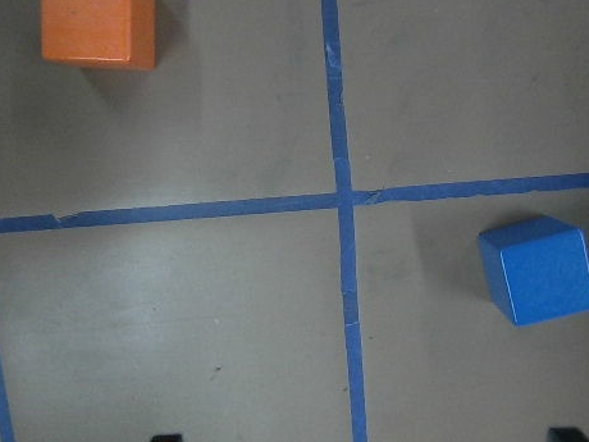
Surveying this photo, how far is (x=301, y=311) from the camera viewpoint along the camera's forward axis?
1.311 feet

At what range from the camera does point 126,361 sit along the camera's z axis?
1.348ft

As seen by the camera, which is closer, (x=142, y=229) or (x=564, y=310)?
(x=564, y=310)

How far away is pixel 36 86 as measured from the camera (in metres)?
0.386

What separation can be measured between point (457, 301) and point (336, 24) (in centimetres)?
19.5

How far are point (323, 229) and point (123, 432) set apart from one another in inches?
7.88

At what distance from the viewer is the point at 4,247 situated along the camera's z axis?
403 mm

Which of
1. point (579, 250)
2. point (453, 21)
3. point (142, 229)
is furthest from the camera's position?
point (142, 229)

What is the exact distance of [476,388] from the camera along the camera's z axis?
402 mm

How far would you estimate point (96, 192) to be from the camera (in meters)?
0.394

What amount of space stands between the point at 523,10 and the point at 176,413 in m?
0.348

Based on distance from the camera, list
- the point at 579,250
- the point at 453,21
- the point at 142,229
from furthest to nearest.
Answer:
the point at 142,229 → the point at 453,21 → the point at 579,250

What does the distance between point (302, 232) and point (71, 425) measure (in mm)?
213

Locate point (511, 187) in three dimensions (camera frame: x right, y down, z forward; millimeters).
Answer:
(140, -22, 380)

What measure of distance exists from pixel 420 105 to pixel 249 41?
11.5cm

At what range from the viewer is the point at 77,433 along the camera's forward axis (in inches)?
16.57

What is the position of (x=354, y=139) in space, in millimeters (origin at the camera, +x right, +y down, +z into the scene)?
(38, -52, 380)

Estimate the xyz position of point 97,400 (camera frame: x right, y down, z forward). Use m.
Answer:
(-0.136, 0.124, 0.416)

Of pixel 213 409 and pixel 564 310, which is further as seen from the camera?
pixel 213 409

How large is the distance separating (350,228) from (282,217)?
4.5 cm

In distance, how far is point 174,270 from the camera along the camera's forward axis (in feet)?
1.311

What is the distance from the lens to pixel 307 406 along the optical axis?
41.0 cm
